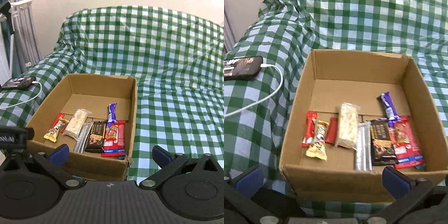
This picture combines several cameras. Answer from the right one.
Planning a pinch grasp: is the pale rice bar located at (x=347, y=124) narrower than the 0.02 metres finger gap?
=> no
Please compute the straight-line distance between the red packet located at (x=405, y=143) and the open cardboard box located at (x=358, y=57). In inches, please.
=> 10
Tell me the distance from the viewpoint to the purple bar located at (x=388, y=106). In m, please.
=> 0.41
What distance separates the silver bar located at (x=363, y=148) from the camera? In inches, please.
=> 14
